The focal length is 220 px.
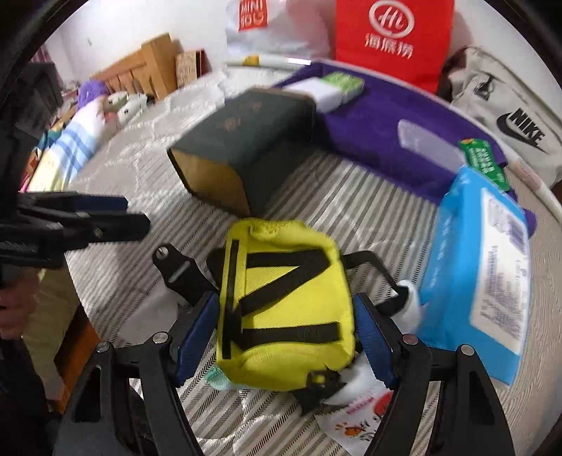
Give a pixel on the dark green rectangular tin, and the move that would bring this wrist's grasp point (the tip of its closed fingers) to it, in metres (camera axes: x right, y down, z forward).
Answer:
(242, 147), offset (-0.029, -0.096, 0.003)

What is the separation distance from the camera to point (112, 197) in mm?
152

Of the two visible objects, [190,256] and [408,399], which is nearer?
[408,399]

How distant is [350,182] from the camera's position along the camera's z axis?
0.646 feet

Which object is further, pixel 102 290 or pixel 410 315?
pixel 102 290

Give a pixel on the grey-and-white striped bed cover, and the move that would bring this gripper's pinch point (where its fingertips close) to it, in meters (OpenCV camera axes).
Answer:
(351, 196), offset (0.059, -0.075, 0.059)

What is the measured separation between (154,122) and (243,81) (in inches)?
7.39

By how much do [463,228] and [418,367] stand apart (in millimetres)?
99

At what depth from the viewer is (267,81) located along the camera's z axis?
330mm

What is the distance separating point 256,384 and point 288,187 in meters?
0.161

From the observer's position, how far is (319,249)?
0.131m

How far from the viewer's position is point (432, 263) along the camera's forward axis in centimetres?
13.5

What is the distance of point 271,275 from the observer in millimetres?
127

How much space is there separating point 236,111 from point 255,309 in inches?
6.17

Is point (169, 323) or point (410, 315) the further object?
point (169, 323)

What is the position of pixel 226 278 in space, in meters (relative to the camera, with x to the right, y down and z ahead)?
(-0.036, 0.024, 0.127)

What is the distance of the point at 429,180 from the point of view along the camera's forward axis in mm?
168

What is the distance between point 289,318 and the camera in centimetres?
11.0

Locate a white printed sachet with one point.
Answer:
(355,421)

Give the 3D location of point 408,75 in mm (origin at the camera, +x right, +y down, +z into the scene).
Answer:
(242, -321, 283)
